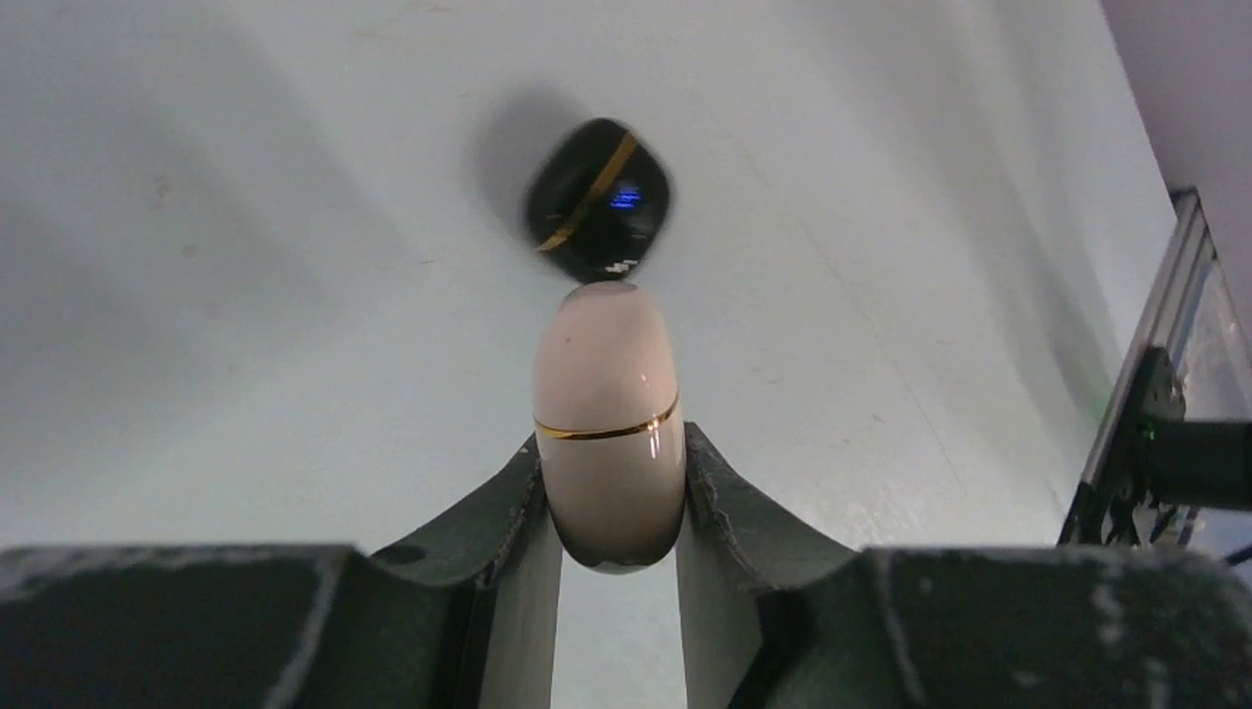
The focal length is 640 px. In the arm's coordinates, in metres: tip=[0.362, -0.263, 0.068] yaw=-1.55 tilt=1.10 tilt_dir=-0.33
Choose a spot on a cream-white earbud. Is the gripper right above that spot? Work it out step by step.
Cream-white earbud: pixel (610, 439)
Spot straight below the gripper: (515, 436)
Offset right in the picture ~ -0.033 m (as if seen from straight overhead; perspective puts the point's pixel right of the landing spot)
Offset up in the picture ~ 0.000 m
Picture right, in the arm's axes = (cos(yaw), sin(yaw)) = (cos(-1.55), sin(-1.55)) = (0.021, -1.000)
Picture up, in the arm's axes = (-sin(yaw), cos(yaw)) = (1.000, 0.021)
Move = offset right * picture right + offset up * picture up = -0.033 * (0.021, -1.000) + 0.000 * (1.000, 0.021) = (-0.001, 0.033) m
New position = tip + move = (0.362, -0.263) + (-0.001, 0.033) = (0.361, -0.230) m
Distance to move = sqrt((-0.001)**2 + 0.033**2) = 0.033 m
Lined up (within 0.02 m)? 0.033 >= 0.02, so no
